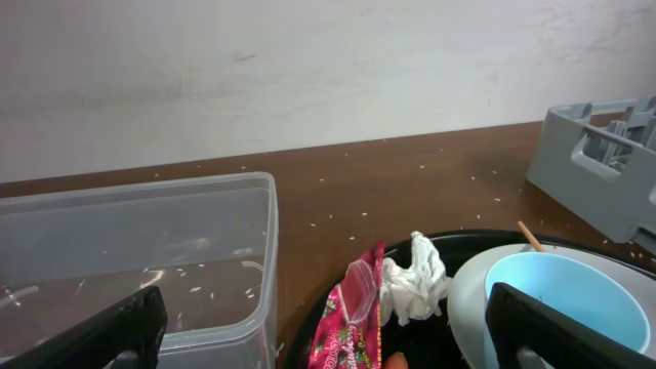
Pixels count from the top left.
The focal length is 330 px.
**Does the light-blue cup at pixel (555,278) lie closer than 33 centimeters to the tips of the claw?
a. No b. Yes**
b

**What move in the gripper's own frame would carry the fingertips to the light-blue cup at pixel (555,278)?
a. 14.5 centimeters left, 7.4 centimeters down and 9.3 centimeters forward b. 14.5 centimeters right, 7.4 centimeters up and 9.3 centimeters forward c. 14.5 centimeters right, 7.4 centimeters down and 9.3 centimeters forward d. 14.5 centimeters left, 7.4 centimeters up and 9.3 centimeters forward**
c

